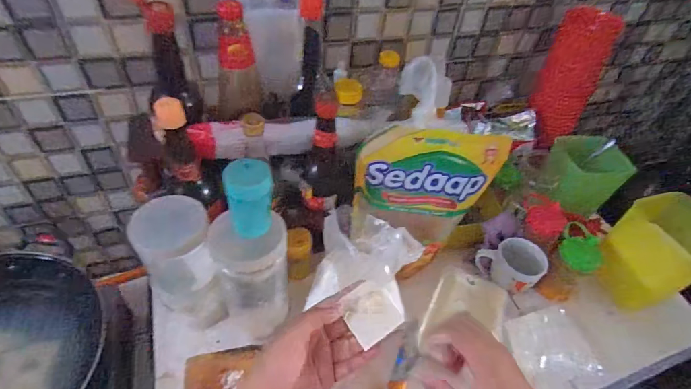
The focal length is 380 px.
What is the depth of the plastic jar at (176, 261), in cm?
54.1
